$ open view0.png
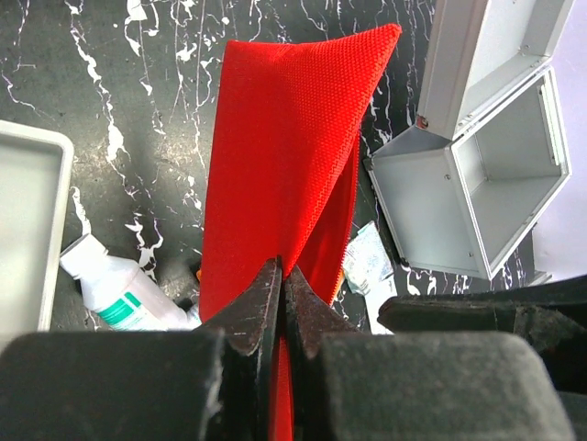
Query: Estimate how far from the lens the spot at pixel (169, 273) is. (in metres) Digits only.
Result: 0.312
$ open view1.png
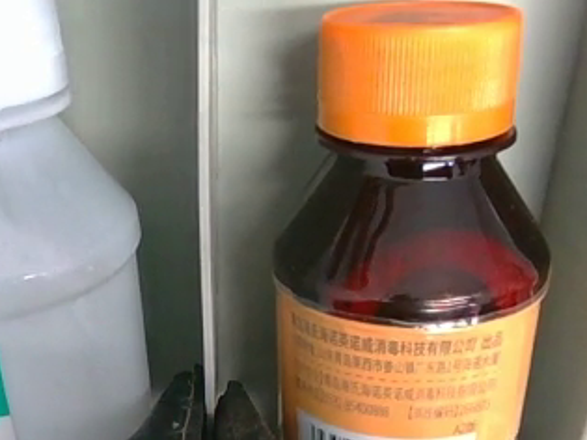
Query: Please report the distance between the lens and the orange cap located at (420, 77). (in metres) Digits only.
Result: 0.105
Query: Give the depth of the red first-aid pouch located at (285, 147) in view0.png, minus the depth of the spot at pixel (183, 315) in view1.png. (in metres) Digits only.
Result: -0.040
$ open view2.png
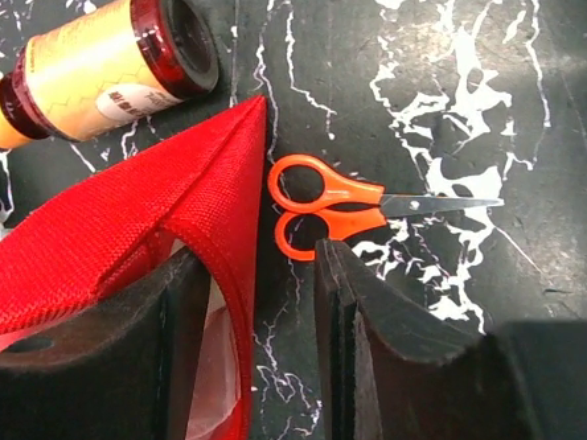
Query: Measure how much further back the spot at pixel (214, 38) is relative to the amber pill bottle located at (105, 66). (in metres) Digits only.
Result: 0.032
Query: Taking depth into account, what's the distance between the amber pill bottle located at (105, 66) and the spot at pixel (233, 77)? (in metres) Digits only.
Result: 0.054
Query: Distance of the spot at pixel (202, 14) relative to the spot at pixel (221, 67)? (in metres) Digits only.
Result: 0.024
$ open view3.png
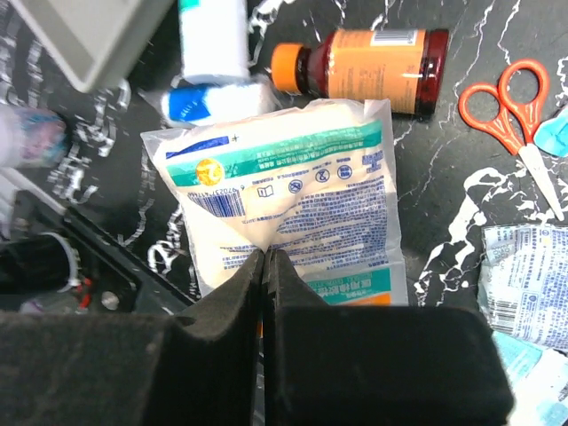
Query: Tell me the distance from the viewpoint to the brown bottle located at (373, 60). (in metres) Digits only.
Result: 0.182
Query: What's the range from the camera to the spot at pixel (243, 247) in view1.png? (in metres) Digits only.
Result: 0.164
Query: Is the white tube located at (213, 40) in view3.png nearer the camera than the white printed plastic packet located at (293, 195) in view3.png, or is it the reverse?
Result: white printed plastic packet
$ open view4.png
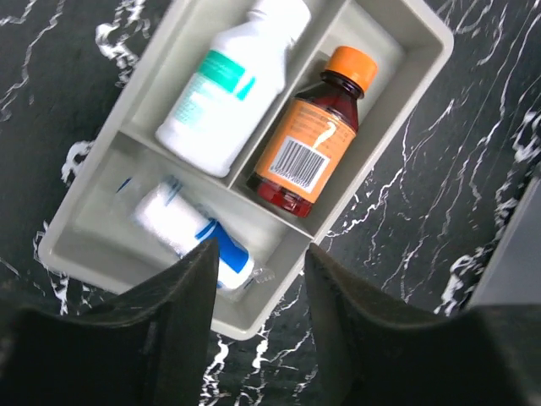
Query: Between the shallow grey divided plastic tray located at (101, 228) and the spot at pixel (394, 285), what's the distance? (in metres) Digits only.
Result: 0.239
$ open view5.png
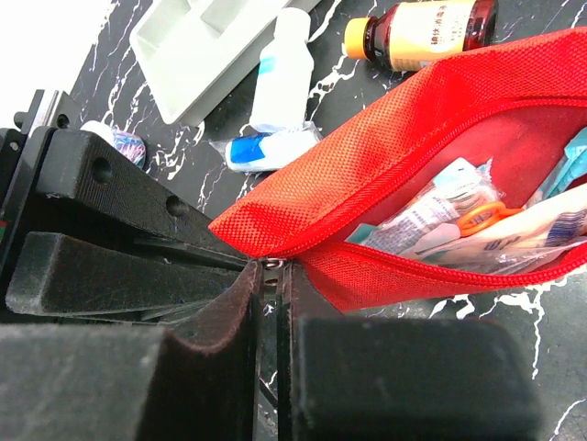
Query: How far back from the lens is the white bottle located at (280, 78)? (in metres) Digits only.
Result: 0.290
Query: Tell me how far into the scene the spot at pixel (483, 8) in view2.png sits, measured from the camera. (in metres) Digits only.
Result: 0.185
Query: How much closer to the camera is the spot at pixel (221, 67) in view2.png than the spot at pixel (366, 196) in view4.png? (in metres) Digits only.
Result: 0.039
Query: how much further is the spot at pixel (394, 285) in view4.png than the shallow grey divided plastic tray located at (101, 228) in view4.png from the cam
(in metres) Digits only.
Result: 0.076
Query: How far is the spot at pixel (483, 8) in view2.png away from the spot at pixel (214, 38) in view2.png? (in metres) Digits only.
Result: 0.106
